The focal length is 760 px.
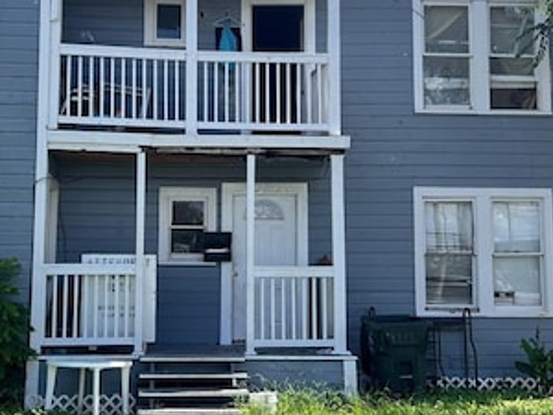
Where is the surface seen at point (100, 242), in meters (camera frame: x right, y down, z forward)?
(-2.37, 0.47, 10.14)

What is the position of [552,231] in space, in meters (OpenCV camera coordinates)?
(3.69, 0.31, 10.77)

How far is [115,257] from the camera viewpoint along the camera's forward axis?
9307 mm

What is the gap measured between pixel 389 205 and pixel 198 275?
2.76 meters

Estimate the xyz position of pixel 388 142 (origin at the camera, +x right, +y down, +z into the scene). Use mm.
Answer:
(1503, -889, 10595)

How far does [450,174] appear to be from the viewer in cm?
1068

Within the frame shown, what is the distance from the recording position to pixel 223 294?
33.9 ft

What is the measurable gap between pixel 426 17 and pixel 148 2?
3923 millimetres

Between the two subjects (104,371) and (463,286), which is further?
(463,286)

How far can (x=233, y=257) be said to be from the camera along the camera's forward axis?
10.5m

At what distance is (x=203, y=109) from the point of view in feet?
31.7

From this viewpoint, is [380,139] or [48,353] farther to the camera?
[380,139]

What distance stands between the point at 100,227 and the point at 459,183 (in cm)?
492

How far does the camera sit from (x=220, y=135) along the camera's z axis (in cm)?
958

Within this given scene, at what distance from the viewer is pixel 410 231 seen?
34.6 feet

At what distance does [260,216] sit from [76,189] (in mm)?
2558

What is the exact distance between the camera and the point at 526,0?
11.0 meters

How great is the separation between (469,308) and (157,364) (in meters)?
4.32

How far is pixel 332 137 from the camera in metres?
9.48

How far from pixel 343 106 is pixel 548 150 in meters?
2.88

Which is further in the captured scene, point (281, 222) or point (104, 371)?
point (281, 222)
